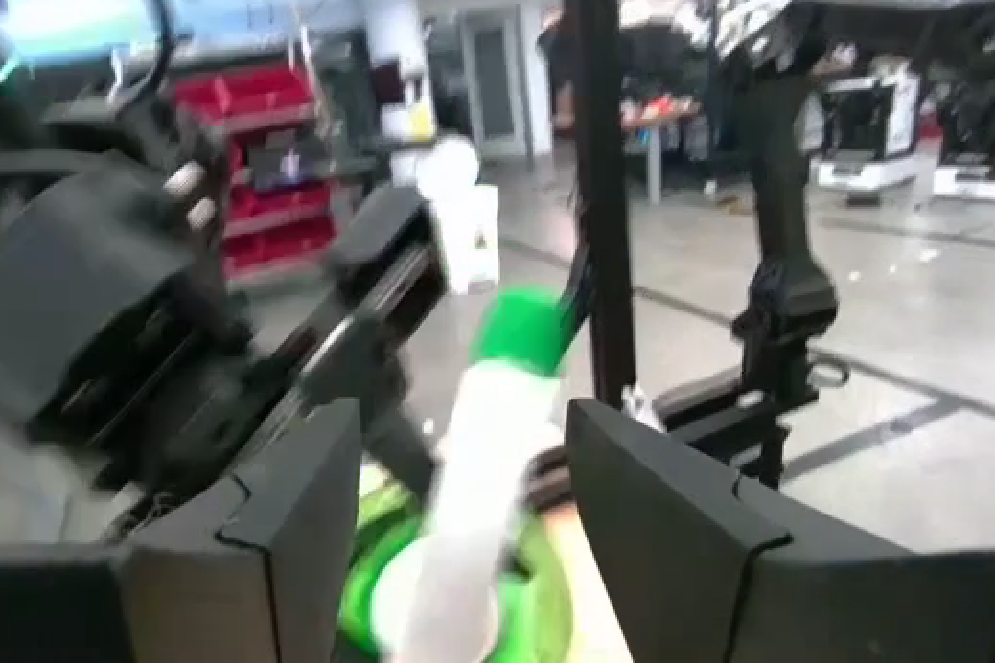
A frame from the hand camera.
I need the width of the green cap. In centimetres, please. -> Something like 1.5 centimetres.
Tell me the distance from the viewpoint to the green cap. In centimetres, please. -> Roughly 10.5 centimetres.
